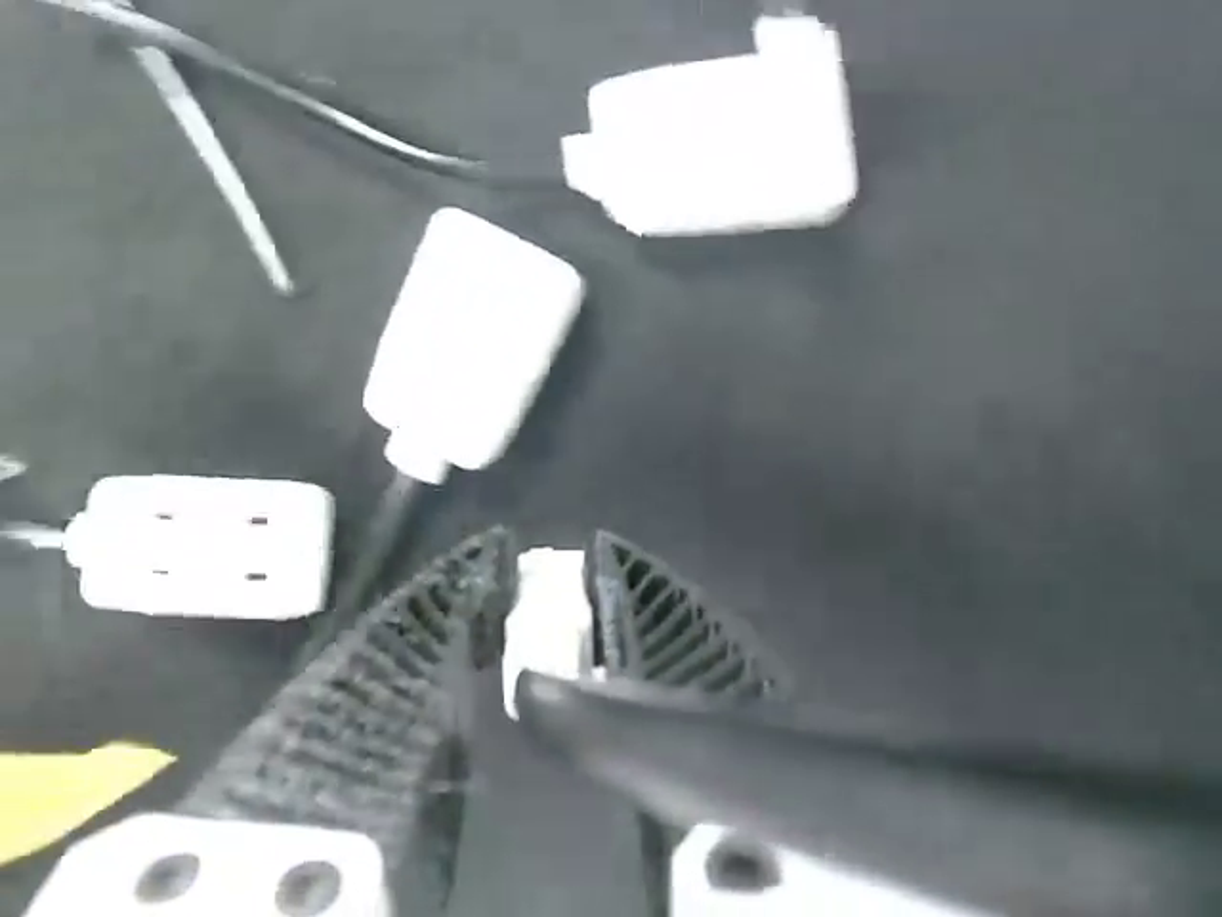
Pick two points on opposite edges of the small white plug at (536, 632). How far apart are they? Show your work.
Real size ≈ 1.2 cm
Edges: (505, 632), (590, 632)
Apparent size = 590 - 505 = 85 px
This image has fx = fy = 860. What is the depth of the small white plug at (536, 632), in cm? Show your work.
Distance from the camera = focal length * real size / apparent size = 860 * 1.2 / 85 = 12.1 cm
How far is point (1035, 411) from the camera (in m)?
0.197
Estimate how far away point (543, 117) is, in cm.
20.6
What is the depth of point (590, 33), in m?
0.206
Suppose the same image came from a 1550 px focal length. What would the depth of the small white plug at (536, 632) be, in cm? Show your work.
Distance from the camera = focal length * real size / apparent size = 1550 * 1.2 / 85 = 21.9 cm
